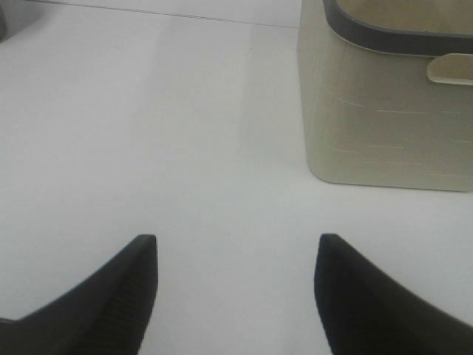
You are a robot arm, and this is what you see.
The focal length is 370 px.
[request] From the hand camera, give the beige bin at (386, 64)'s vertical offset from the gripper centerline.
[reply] Up 0.039 m.
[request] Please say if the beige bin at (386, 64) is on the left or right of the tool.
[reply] Right.
